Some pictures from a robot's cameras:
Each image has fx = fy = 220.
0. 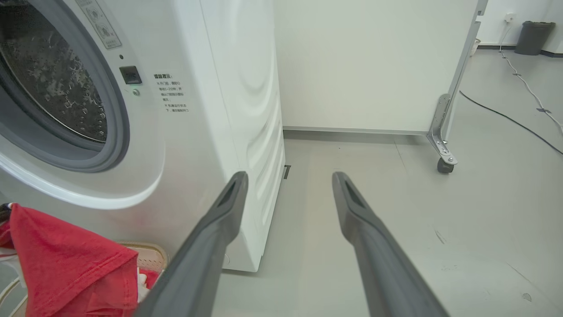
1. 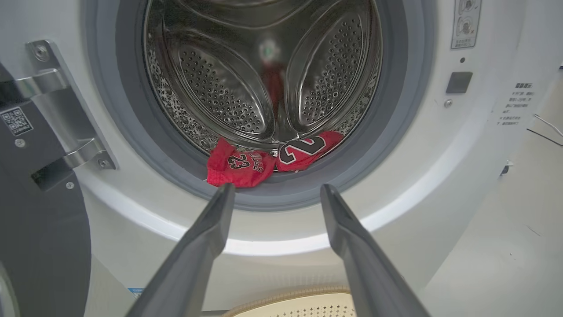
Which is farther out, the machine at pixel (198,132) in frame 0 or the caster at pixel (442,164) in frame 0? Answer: the caster
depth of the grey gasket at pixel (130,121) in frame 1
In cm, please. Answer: 21.7 cm
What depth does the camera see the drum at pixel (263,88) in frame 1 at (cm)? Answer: 53.4 cm
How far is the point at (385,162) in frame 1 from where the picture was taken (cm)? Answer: 24.9 cm
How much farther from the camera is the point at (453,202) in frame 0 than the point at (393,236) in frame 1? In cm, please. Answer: 33.8 cm
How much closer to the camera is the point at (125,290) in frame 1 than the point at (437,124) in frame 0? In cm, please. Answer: 42.3 cm
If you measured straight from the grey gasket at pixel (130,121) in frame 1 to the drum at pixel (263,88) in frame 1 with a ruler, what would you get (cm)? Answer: 37.0 cm
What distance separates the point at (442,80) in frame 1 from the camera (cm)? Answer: 19.8 cm
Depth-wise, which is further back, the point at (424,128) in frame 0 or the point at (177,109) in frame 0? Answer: the point at (424,128) in frame 0
